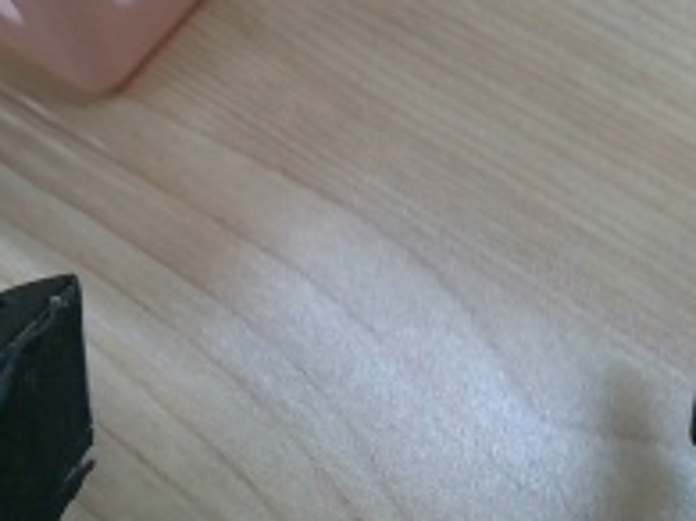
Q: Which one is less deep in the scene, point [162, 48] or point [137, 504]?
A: point [137, 504]
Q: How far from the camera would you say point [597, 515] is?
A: about 4.4 inches
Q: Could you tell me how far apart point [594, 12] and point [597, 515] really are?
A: about 3.5 inches
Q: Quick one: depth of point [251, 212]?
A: about 5.1 inches
